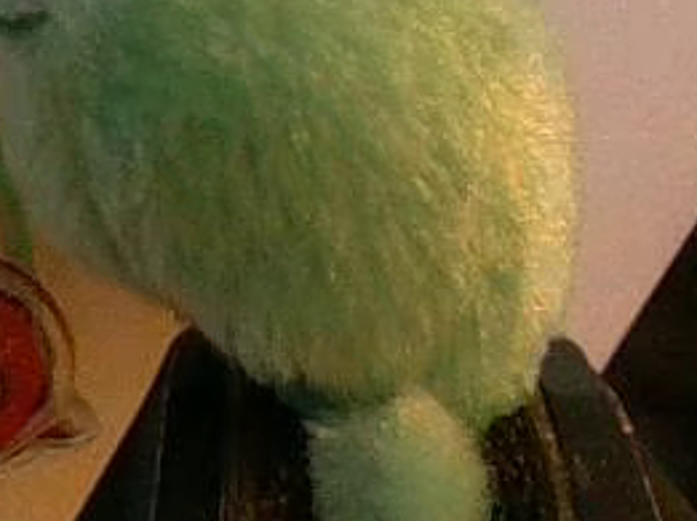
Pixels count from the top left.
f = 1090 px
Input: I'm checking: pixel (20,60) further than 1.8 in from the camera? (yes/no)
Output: Yes.
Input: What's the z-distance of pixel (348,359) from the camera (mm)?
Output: Pixel (348,359) sits 73 mm from the camera.
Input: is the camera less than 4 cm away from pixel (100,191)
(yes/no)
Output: No.
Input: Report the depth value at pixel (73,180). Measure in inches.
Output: The range from the camera to pixel (73,180) is 3.0 in.
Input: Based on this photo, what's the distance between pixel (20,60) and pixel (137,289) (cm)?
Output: The segment joining pixel (20,60) and pixel (137,289) has a length of 1.9 cm.
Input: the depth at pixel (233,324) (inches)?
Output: Looking through the camera, pixel (233,324) is about 2.9 in away.
